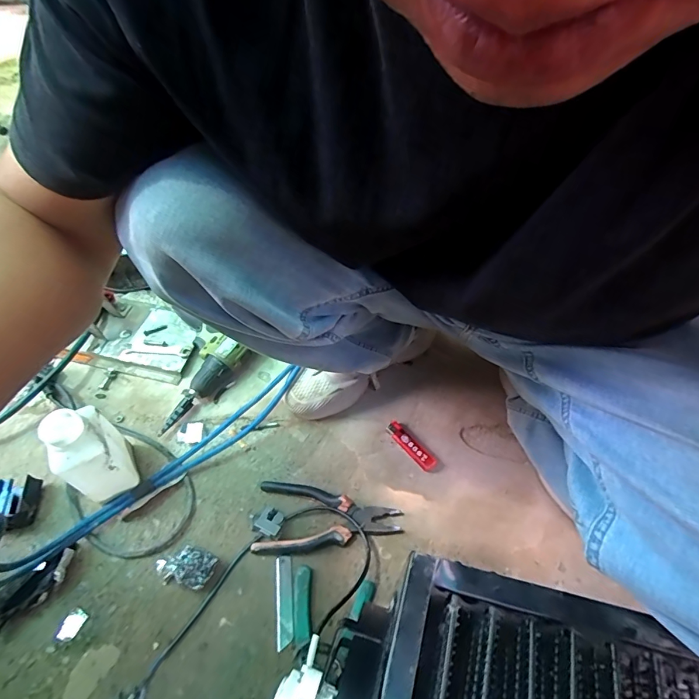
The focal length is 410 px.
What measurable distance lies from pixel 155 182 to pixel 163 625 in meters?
0.49

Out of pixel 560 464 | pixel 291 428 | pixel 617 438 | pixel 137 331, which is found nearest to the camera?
pixel 617 438

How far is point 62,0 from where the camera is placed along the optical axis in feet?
0.63

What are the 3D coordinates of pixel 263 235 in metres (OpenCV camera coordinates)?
(-0.057, -0.076, 0.274)

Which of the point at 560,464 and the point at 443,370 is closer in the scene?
the point at 560,464

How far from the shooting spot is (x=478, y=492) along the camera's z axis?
22.11 inches

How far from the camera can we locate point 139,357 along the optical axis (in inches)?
26.90

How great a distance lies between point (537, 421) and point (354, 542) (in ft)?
0.91

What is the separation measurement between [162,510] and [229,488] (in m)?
0.09

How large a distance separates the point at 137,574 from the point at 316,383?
0.33 meters

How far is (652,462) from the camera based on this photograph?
10.06 inches

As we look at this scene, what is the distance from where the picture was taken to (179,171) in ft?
0.82

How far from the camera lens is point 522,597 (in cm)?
30.4

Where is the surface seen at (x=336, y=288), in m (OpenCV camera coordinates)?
(-0.011, -0.049, 0.330)

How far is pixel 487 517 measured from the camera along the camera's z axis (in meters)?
0.54

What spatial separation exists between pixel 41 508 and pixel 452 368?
63.0cm

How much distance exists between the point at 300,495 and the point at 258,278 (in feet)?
1.23

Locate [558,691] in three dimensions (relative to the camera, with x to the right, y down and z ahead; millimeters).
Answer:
(150, 246, 295)

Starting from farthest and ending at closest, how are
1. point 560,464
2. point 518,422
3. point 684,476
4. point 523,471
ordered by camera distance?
point 523,471
point 518,422
point 560,464
point 684,476

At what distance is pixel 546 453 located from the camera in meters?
0.47

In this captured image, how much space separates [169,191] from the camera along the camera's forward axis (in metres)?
0.25

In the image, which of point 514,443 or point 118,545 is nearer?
point 118,545

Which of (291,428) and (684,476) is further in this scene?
(291,428)
